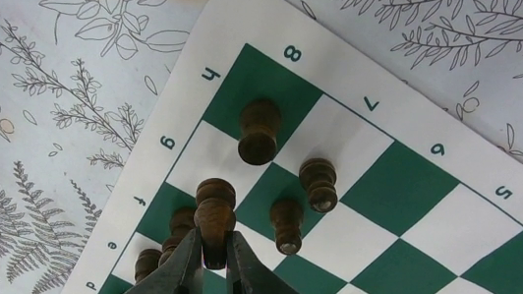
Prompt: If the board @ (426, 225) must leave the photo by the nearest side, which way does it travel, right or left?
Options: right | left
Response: right

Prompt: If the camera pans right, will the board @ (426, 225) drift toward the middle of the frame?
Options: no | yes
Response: yes

